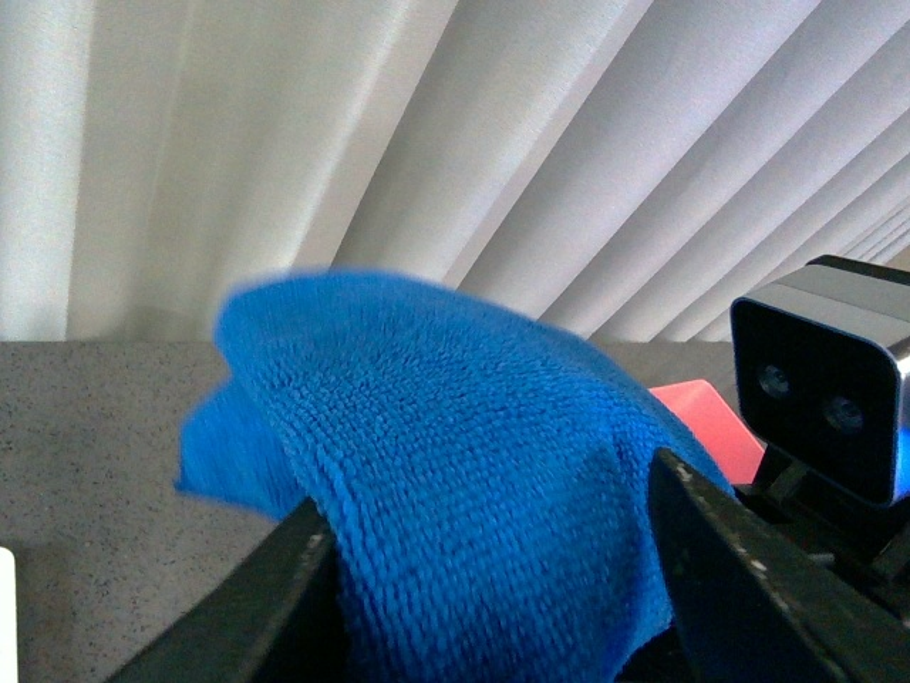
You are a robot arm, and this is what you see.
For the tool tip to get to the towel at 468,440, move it 0.7 cm left, 1.1 cm up and 0.5 cm back.
